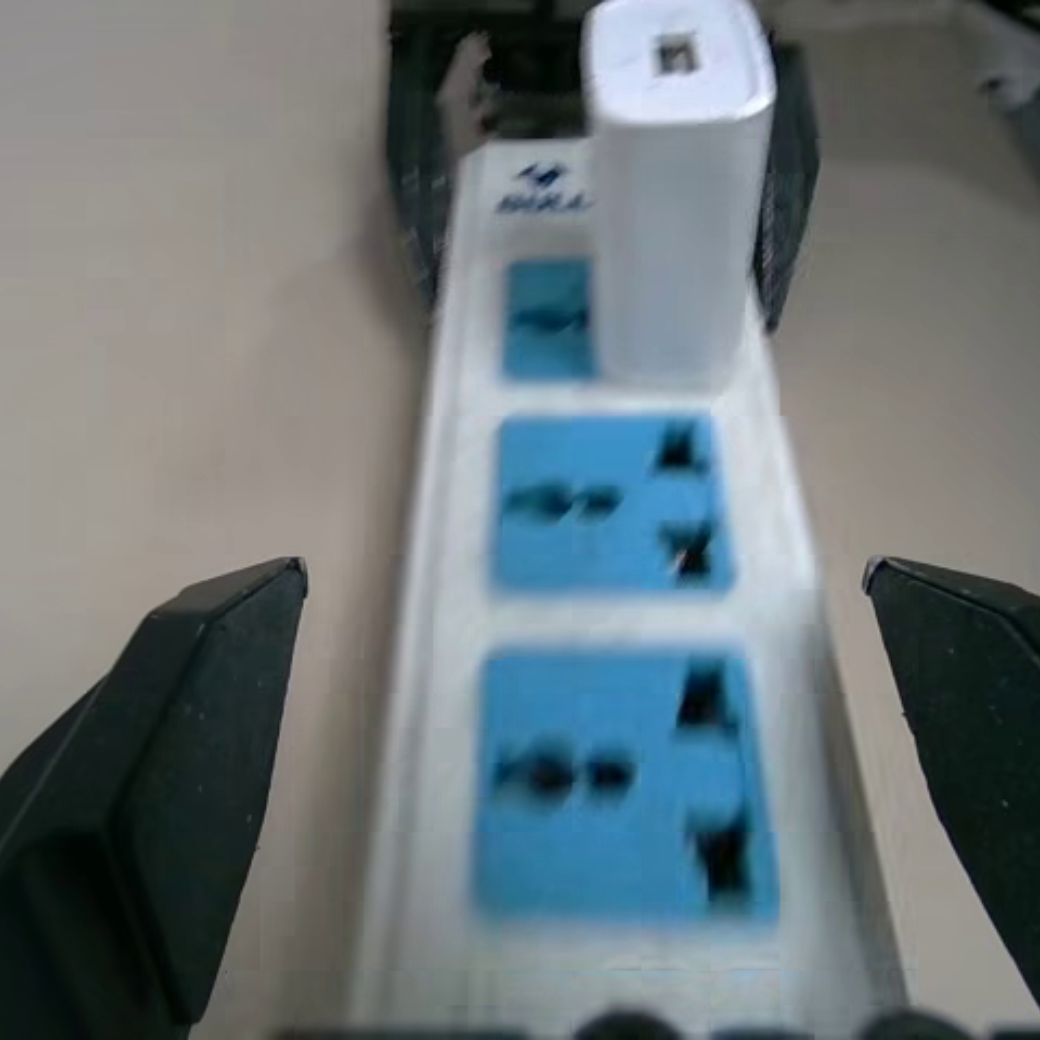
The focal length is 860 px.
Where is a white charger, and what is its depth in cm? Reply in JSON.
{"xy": [679, 70], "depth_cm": 12.3}
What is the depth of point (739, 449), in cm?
13.8
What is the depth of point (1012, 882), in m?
0.075
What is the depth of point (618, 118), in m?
0.118
